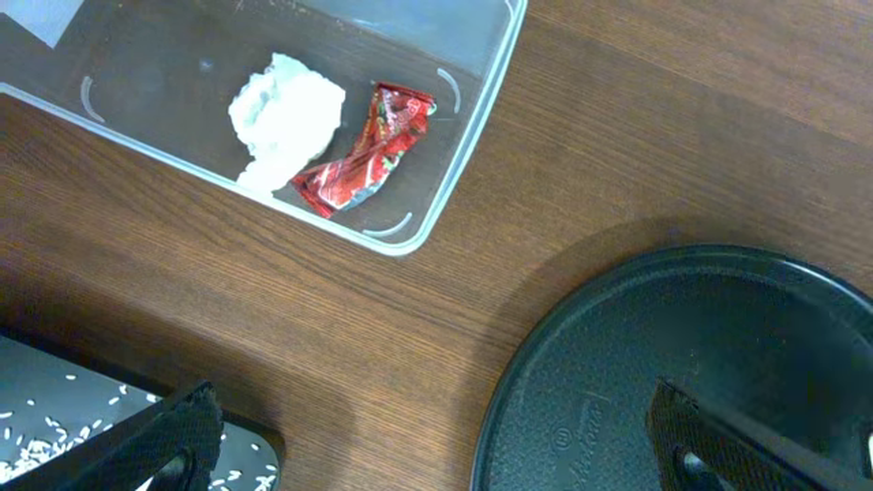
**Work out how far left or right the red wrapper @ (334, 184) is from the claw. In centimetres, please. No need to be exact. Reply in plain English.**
Estimate: 7 centimetres left.

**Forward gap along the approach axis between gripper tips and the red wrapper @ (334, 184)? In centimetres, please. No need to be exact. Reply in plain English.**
The red wrapper @ (334, 184): 21 centimetres.

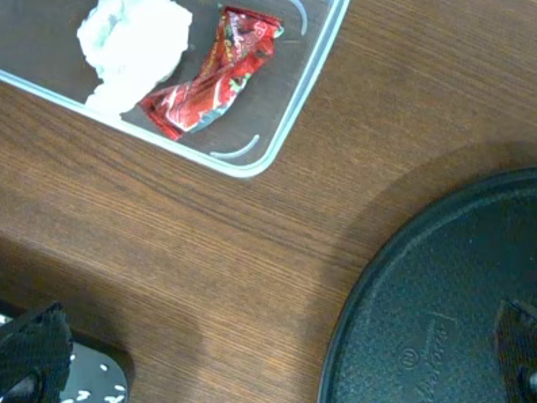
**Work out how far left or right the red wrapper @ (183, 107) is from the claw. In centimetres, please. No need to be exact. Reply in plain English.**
Estimate: 7 centimetres left.

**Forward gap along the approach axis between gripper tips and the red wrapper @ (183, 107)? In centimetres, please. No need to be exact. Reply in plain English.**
The red wrapper @ (183, 107): 21 centimetres.

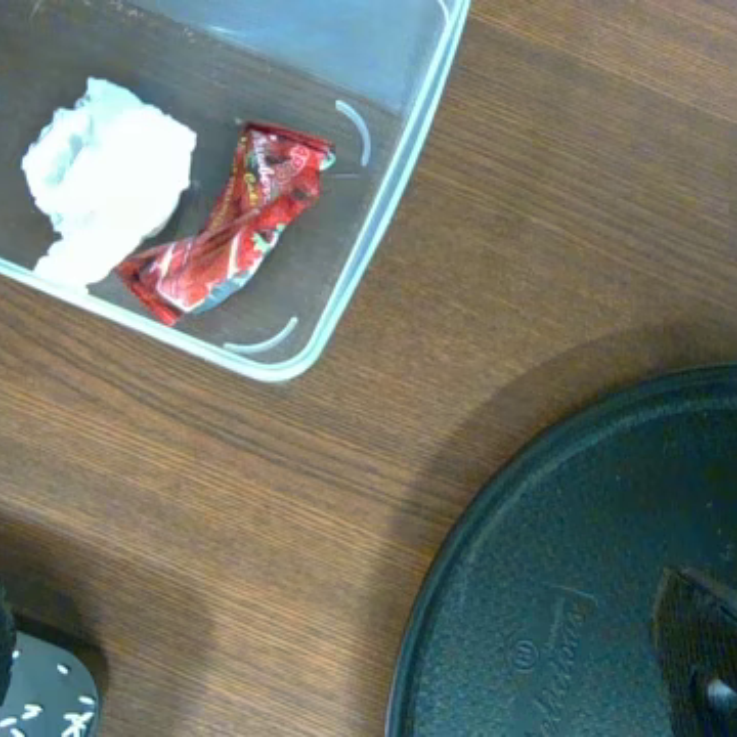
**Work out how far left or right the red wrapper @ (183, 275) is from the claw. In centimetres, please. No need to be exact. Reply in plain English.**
Estimate: 7 centimetres left.

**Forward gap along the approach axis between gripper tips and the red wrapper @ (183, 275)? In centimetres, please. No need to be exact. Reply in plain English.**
The red wrapper @ (183, 275): 21 centimetres.

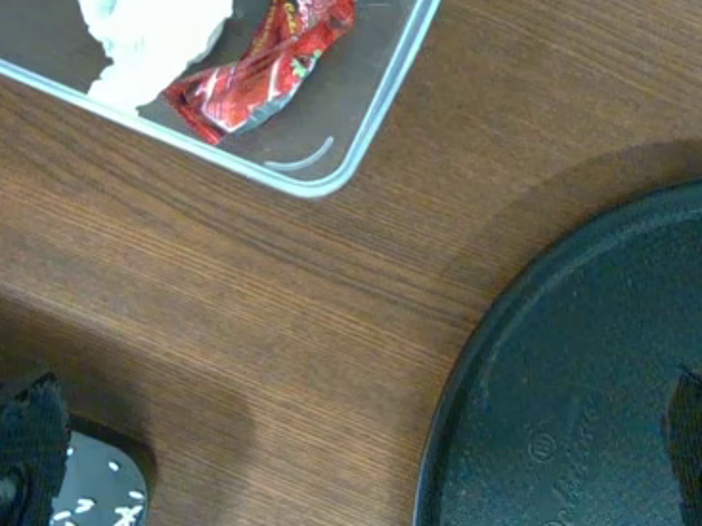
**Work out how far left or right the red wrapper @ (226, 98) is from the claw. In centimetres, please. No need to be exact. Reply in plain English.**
Estimate: 7 centimetres left.

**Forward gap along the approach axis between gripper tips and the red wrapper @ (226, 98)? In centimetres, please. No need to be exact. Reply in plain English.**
The red wrapper @ (226, 98): 21 centimetres.

